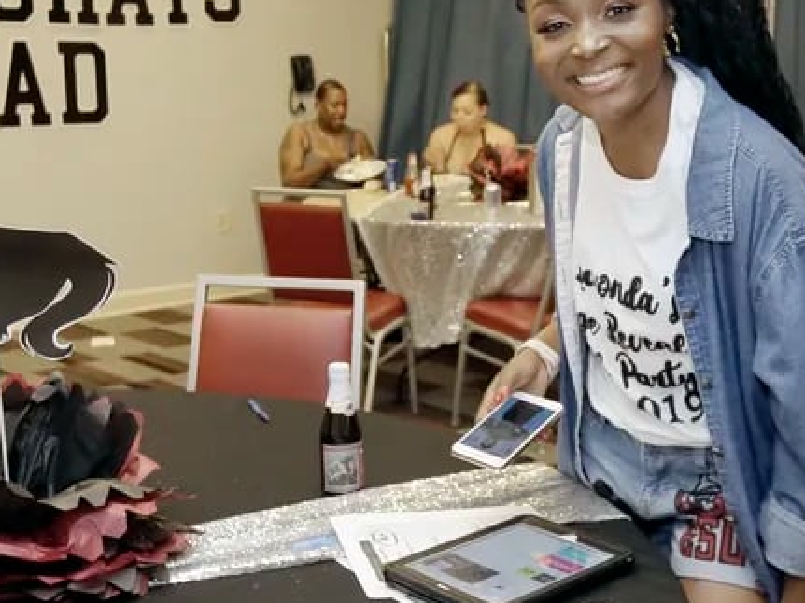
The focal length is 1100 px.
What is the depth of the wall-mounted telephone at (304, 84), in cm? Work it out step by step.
Edge pixels: (302, 53), (302, 112)
Actual span parallel to the image plane ≈ 33.9 cm
Span in pixels = 112 - 53 = 59 px
Depth = focal length × actual span / span in pixels = 1100 × 33.9 / 59 = 632.0 cm
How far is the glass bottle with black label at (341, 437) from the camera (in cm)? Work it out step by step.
Edge pixels: (336, 361), (343, 494)
Actual span parallel to the image plane ≈ 16.7 cm
Span in pixels = √((343 - 336)² + (494 - 361)²) = 133 px
Depth = focal length × actual span / span in pixels = 1100 × 16.7 / 133 = 138.1 cm
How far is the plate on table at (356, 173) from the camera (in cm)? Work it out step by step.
Edge pixels: (334, 171), (384, 171)
Actual span parallel to the image plane ≈ 23.8 cm
Span in pixels = 384 - 334 = 50 px
Depth = focal length × actual span / span in pixels = 1100 × 23.8 / 50 = 523.6 cm
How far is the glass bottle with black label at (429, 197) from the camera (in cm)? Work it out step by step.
Edge pixels: (428, 167), (428, 220)
Actual span parallel to the image plane ≈ 19.8 cm
Span in pixels = 220 - 167 = 53 px
Depth = focal length × actual span / span in pixels = 1100 × 19.8 / 53 = 410.9 cm
